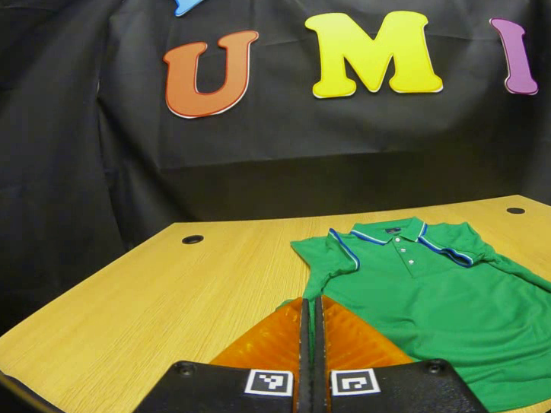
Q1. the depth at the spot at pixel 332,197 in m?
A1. approximately 0.613m

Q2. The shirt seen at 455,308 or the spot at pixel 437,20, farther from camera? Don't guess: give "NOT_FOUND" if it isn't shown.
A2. the spot at pixel 437,20

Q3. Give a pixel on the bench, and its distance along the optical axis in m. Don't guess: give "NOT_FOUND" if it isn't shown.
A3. 144,322, 0.288m

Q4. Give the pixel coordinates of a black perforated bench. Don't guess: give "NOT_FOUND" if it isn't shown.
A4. NOT_FOUND

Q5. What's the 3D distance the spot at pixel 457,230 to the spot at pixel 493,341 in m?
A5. approximately 0.305m

